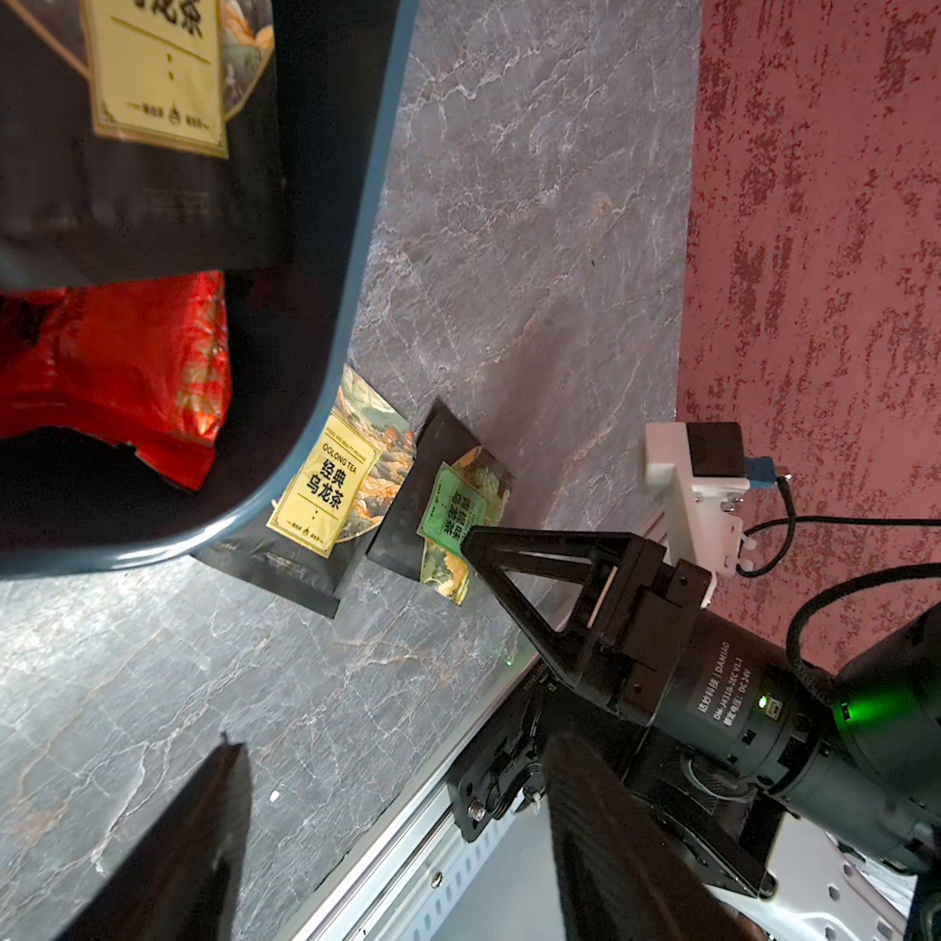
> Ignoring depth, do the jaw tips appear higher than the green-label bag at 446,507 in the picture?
No.
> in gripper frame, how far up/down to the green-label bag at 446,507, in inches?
Go 2.1 inches down.
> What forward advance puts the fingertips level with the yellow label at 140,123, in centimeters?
Around 4.6 centimeters to go.
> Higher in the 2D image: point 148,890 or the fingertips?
In the 2D image, the fingertips appear higher than point 148,890.
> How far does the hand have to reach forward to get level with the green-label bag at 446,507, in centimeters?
Approximately 17.5 centimeters.
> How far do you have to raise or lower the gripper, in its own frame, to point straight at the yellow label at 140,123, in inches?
It's 3.8 inches up.
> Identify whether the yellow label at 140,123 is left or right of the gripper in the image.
From what I can see, left.
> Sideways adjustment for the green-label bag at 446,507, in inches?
About 1.0 inches right, I think.
